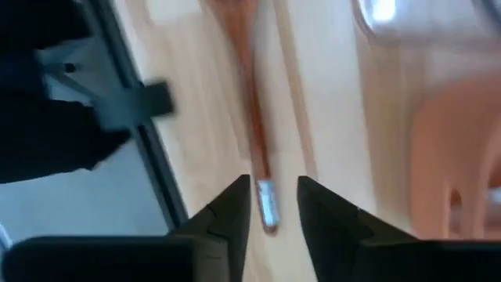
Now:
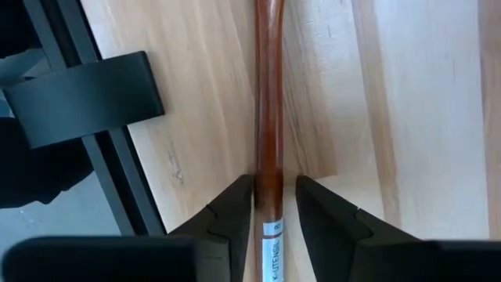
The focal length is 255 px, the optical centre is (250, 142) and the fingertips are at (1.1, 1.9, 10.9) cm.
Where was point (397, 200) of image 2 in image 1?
[315, 171]
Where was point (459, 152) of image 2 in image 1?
[350, 146]
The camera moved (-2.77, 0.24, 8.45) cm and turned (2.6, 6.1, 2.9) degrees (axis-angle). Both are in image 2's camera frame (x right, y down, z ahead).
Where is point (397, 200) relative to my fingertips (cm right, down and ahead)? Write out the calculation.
Same point in image 1: (315, 171)
Lens distortion: small
With the camera's turn undone = (315, 171) rotated by (-2.6, -6.1, -2.9) degrees = (289, 179)
Disparity in x = 289 - 397 = -108 px
Pixels from centre = 289 - 250 = 39 px
Depth = (focal length * move right - pixels from centre * move ahead) / disparity = (255 * (-2.77) - 39 * 8.45) / (-108) = (-706.35 - 329.55) / (-108) = -1035.9 / (-108) = 9.6 cm
Right of the camera = (x - centre x) * depth / focal length = (397 - 250) * 9.6 / 255 = 5.5 cm
Down from the camera = (y - centre y) * depth / focal length = (200 - 142) * 9.6 / 255 = 2.2 cm
Offset = (right, down, depth) - fingertips = (5.5, 2.2, 9.6) - (1.1, 1.9, 10.9) = (4.4, 0.3, -1.3) cm
Is that point where the fingertips would close? maybe
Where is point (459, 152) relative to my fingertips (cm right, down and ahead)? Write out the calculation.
Same point in image 1: (350, 146)
Lens distortion: small
With the camera's turn undone = (350, 146) rotated by (-2.6, -6.1, -2.9) degrees = (320, 153)
Disparity in x = 320 - 459 = -139 px
Pixels from centre = 320 - 250 = 70 px
Depth = (focal length * move right - pixels from centre * move ahead) / disparity = (255 * (-2.77) - 70 * 8.45) / (-139) = (-706.35 - 591.5) / (-139) = -1297.85 / (-139) = 9.3 cm
Right of the camera = (x - centre x) * depth / focal length = (459 - 250) * 9.3 / 255 = 7.6 cm
Down from the camera = (y - centre y) * depth / focal length = (152 - 142) * 9.3 / 255 = 0.4 cm
Offset = (right, down, depth) - fingertips = (7.6, 0.4, 9.3) - (1.1, 1.9, 10.9) = (6.5, -1.5, -1.6) cm
Is that point where the fingertips would close? no
